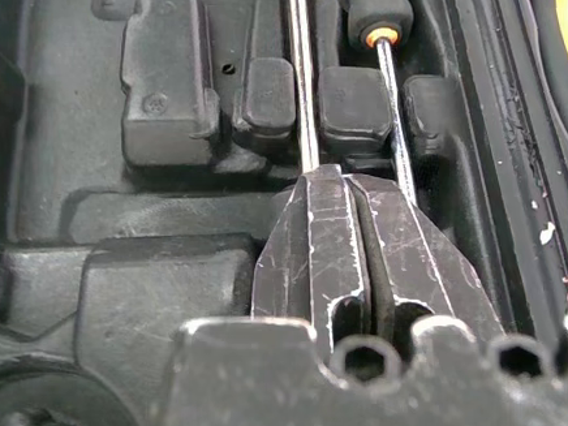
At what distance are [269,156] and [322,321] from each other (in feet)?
0.228

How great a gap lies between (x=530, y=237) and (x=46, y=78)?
0.129m

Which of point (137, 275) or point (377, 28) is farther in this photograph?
point (377, 28)

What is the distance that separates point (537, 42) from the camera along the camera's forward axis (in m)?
0.122

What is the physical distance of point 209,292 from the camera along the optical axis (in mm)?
105

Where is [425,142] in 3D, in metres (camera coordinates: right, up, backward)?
(0.034, 0.017, -0.122)

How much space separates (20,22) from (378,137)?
10.8 cm

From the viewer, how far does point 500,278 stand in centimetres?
11.0

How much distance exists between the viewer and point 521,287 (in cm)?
10.4

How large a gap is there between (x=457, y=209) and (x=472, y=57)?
38 mm

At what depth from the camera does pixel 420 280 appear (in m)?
0.066

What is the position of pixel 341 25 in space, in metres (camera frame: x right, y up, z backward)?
(0.016, 0.052, -0.137)

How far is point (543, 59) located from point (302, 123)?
6.3 centimetres

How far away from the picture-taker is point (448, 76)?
12.6 cm

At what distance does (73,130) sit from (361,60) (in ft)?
0.258

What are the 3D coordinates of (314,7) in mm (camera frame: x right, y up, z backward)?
(9, 57, -138)

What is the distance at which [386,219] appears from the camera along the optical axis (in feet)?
0.250

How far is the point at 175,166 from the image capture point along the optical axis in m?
0.121

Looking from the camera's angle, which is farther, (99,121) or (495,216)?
(99,121)

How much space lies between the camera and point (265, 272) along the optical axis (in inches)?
3.03
